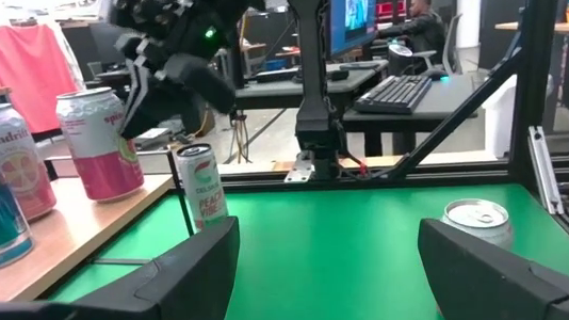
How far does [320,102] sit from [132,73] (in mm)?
362

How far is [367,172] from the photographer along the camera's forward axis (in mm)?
690

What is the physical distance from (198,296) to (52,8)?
19.399 feet

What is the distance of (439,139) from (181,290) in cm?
62.7

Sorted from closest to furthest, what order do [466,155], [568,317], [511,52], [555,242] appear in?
[568,317] → [555,242] → [511,52] → [466,155]

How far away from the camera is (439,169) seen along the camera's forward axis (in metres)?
0.67

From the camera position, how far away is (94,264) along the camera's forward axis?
0.56 m

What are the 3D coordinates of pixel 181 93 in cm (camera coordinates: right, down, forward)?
(-10.1, -6.6, 34.8)

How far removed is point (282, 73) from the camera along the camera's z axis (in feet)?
4.07

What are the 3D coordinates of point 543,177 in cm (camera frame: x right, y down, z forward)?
(41.4, 2.8, 52.9)

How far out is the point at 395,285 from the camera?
413 millimetres

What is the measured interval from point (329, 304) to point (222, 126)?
435.4 centimetres

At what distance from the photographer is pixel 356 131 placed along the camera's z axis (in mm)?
976

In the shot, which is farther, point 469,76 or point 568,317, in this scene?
point 469,76

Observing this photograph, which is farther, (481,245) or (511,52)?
(511,52)

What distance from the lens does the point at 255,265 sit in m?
0.49

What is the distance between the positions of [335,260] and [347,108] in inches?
24.29

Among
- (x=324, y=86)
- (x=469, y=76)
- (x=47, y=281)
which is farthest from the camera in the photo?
(x=469, y=76)

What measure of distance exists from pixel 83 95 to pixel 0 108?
0.255 feet

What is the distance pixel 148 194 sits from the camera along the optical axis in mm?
415

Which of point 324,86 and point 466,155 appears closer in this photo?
point 324,86

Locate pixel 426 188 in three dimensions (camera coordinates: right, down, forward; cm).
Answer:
(26.7, 5.3, 63.5)

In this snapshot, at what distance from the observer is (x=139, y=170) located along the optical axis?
17.08 inches
